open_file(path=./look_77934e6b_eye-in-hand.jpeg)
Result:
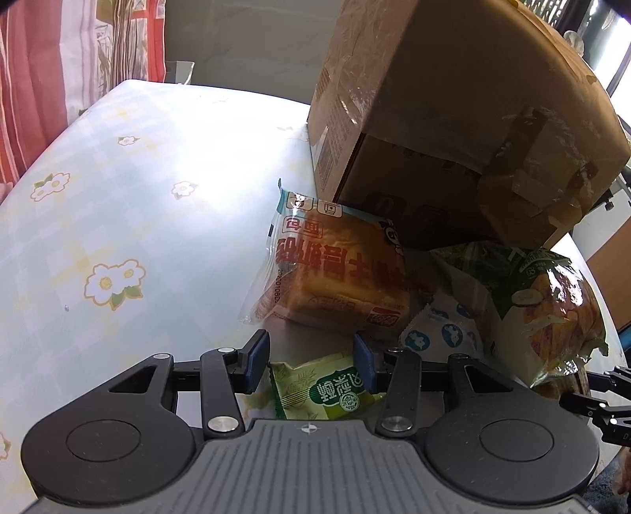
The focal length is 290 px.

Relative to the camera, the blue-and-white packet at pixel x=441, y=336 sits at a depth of 6.5 in.
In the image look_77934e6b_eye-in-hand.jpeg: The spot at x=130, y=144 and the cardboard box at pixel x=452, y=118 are 11.8 in apart.
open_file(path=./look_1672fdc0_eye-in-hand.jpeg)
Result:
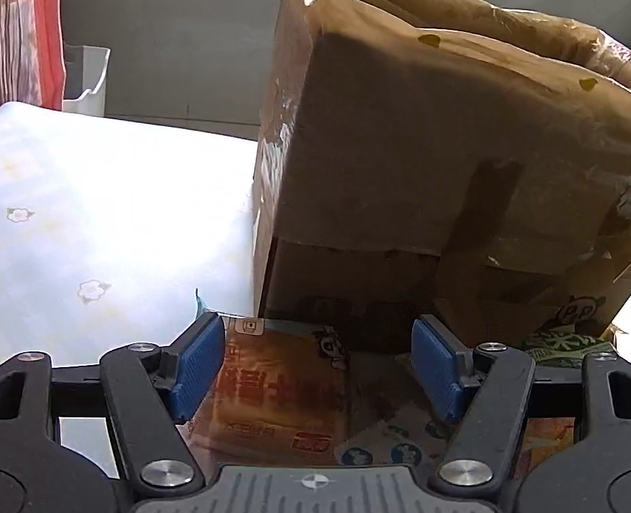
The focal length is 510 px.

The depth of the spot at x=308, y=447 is 10.2 in.
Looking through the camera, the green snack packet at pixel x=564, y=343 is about 11.0 in away.
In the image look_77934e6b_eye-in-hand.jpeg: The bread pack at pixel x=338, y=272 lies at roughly 6.6 in from the camera.
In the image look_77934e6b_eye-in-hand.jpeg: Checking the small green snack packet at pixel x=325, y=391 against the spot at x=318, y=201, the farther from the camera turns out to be the spot at x=318, y=201.
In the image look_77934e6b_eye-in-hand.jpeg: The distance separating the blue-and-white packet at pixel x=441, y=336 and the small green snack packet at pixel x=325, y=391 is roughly 3.1 in.
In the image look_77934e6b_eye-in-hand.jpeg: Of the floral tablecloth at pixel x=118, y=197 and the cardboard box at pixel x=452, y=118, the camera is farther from the floral tablecloth.
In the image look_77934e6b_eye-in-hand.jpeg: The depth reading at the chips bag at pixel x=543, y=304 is 5.7 in.
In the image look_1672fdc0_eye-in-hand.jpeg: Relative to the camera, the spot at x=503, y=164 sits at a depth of 10.0 in.
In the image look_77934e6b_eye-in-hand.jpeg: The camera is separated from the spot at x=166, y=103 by 12.7 in.
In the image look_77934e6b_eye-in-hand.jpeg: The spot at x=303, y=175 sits 11.3 in from the camera.
